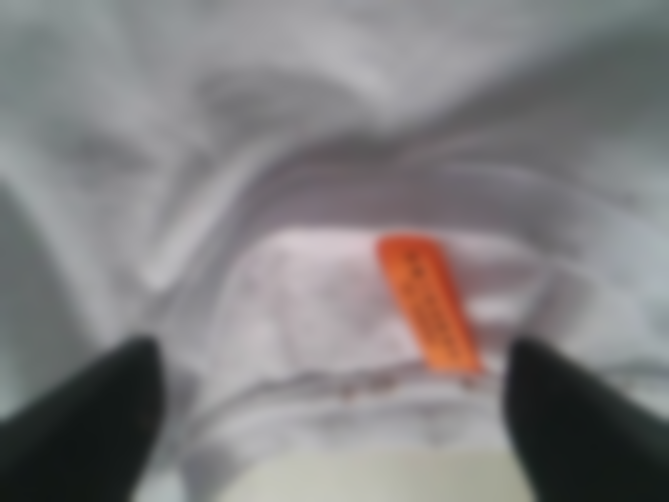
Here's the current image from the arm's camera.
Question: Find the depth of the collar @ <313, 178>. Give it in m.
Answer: Roughly 0.145 m from the viewpoint.

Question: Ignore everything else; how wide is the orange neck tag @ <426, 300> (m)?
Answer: Close to 0.016 m.

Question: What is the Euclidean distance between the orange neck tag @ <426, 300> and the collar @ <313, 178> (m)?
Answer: Straight line: 0.047 m.

